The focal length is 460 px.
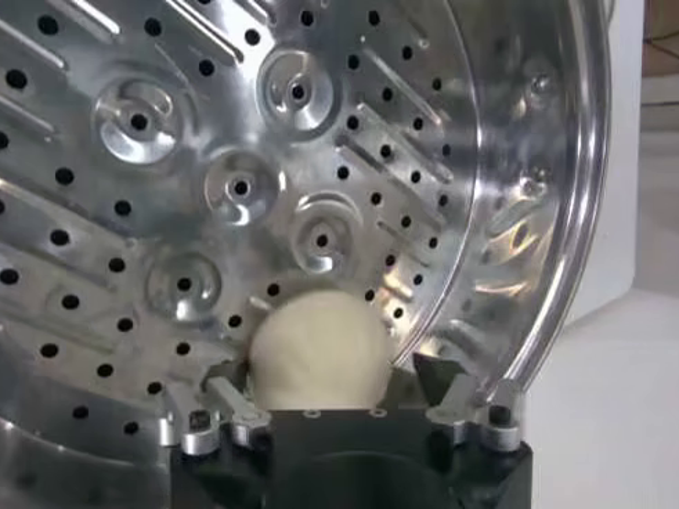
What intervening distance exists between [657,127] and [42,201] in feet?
4.98

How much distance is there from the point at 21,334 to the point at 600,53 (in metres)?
0.27

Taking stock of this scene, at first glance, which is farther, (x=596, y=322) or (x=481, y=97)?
(x=596, y=322)

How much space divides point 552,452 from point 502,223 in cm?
30.6

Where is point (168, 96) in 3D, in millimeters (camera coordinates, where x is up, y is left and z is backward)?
(66, 72, -187)

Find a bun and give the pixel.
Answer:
(317, 349)

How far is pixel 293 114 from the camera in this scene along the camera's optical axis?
0.21 meters

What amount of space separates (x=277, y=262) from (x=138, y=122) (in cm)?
8.8

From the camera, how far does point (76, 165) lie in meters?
0.18

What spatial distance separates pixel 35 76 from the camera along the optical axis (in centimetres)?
16.4

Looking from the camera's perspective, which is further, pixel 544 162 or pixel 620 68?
pixel 620 68

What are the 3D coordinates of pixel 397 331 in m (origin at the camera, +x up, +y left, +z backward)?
(-0.045, -0.034, -0.267)

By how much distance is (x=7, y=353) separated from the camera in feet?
0.59

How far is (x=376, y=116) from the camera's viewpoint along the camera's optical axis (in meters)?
0.23

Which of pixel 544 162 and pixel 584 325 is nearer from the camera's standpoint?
pixel 544 162

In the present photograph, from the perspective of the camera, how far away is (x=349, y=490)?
4.94 inches

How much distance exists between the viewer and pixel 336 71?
0.22 metres

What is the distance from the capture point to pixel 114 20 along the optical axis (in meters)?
0.17
